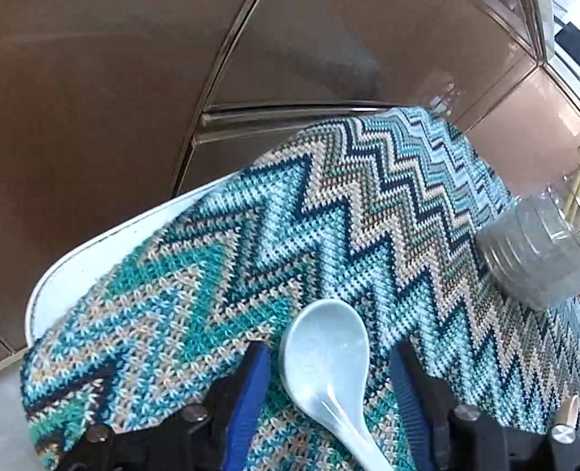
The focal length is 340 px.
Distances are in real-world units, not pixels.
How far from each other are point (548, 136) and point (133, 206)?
49.59 inches

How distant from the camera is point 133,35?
0.17 metres

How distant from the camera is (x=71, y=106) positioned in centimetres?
17.7

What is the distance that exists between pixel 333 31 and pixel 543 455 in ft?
1.09

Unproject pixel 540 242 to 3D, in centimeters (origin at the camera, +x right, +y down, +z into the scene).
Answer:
(21.5, 0.3, 23.3)

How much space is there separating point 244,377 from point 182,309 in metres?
0.05

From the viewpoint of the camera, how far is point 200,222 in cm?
15.8

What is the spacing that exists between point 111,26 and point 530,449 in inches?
10.23

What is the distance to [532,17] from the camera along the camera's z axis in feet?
1.47

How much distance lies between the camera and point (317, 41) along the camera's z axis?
277 mm

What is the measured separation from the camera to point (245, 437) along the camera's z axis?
8.0cm

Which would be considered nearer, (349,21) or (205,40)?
(205,40)

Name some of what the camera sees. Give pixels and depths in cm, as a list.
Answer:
- pale blue spoon [336,374]: 13.5 cm

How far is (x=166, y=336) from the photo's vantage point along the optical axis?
0.12 m

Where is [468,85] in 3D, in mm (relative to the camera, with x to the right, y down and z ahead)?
(392, -352, 636)

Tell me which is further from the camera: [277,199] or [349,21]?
[349,21]

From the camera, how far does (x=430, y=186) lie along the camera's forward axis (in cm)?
31.3

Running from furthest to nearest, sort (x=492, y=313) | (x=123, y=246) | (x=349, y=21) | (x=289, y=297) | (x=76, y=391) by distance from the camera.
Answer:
(x=349, y=21) → (x=492, y=313) → (x=289, y=297) → (x=123, y=246) → (x=76, y=391)
